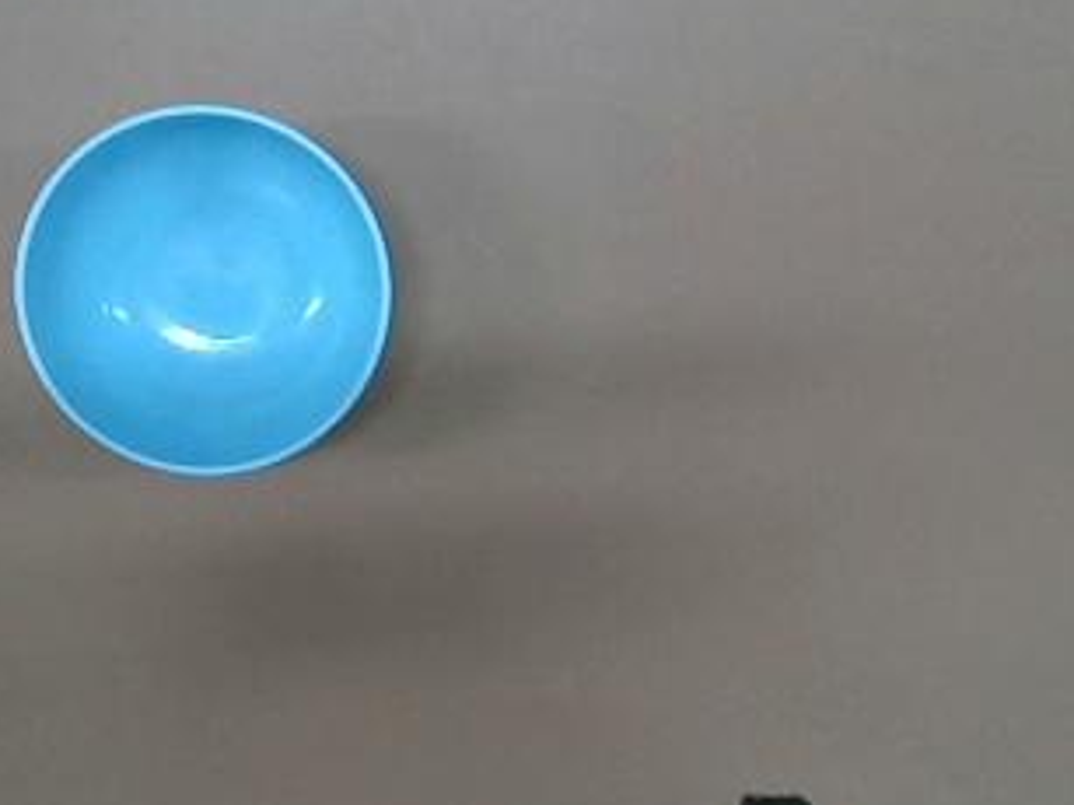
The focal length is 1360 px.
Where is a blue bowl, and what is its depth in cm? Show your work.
Location: (197, 260)
Edge pixels: (15, 290), (390, 290)
Size in the image = 390 − 15 = 375 px
Real size ≈ 13.4 cm
Distance from the camera = focal length × real size ÷ size in the image = 1360 × 13.4 ÷ 375 = 48.6 cm
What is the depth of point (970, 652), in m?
0.57
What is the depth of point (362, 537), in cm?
55.6
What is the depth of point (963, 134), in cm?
53.4
